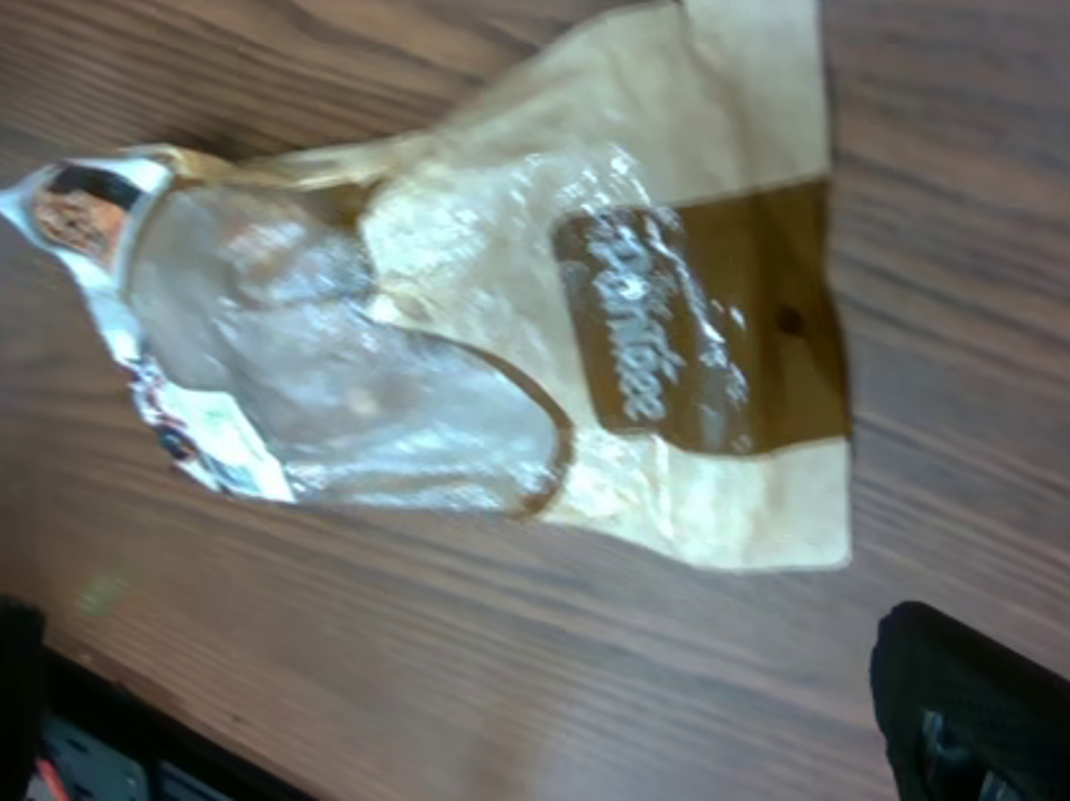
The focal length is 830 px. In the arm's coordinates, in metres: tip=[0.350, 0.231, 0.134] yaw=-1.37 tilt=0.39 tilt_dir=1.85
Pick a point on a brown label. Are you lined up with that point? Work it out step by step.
Brown label: at (702, 313)
Going straight down, the gripper lands at: (675, 275)
Gap right in the picture ≈ 0.007 m
Gap up in the picture ≈ -0.010 m
Picture right, in the arm's axes = (cos(yaw), sin(yaw)) = (cos(-1.37), sin(-1.37)) = (0.199, -0.980)
Picture up, in the arm's axes = (-sin(yaw), cos(yaw)) = (0.980, 0.199)
Move = gap right × picture right + gap up × picture up = 0.007 × (0.199, -0.980) + (-0.010) × (0.980, 0.199) = (-0.008, -0.009) m
Goal = tip + move = (0.350, 0.231) + (-0.008, -0.009) = (0.342, 0.222) m
Length of the move = √((-0.008)² + (-0.009)²) = 0.012 m
Lined up (within 0.02 m)? 0.012 < 0.02, so yes
